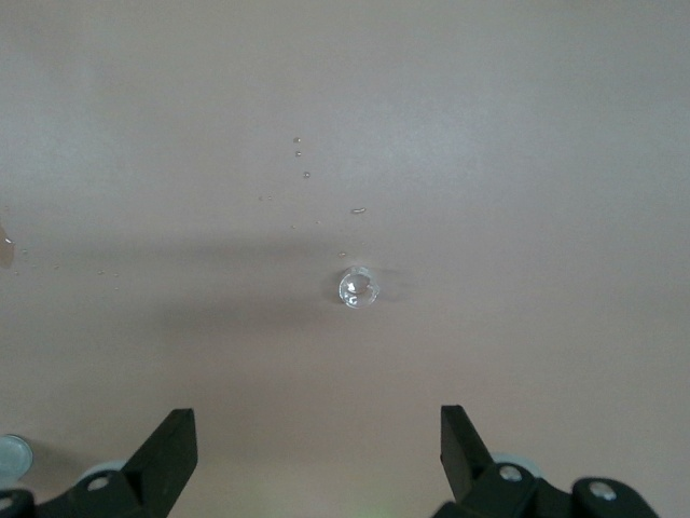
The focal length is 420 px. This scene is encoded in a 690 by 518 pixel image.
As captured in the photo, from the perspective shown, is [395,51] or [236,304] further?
[236,304]

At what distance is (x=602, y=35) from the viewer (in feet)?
1.823

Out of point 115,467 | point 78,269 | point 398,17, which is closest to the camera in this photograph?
point 398,17

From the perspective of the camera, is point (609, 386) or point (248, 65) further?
point (609, 386)

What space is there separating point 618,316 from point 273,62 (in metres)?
0.622

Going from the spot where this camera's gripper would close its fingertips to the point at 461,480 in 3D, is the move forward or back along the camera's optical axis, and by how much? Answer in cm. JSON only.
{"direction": "back", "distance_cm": 3.2}

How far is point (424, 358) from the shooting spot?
636 mm

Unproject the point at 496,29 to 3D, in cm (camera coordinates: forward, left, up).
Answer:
(55.4, -19.9, 30.9)

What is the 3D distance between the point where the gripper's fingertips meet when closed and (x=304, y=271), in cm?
45.3

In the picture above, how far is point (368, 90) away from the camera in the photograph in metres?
0.567

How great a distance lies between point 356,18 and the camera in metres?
0.551

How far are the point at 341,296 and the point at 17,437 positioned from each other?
1.834 ft

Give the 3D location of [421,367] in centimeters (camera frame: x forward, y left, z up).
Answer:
(63.8, -11.2, -16.3)

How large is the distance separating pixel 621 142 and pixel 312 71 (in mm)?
442

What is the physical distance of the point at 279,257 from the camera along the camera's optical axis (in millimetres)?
608

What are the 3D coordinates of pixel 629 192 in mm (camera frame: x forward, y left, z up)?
(592, -403, 97)

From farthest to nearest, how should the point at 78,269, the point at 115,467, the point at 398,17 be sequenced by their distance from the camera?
1. the point at 115,467
2. the point at 78,269
3. the point at 398,17

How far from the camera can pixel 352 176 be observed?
58.8 centimetres

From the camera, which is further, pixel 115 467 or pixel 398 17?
pixel 115 467

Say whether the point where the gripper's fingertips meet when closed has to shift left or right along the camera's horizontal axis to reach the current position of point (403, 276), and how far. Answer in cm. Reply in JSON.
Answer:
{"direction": "right", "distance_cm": 9.3}

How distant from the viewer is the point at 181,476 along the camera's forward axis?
140 mm

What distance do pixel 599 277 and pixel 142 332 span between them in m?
0.688

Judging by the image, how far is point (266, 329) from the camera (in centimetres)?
62.6

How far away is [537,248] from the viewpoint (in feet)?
1.989

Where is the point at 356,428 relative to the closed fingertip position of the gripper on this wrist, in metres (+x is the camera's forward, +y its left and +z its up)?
(0.492, -0.024, -0.205)

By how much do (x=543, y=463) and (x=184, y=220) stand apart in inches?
26.54

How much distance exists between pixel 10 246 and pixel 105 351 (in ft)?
0.663
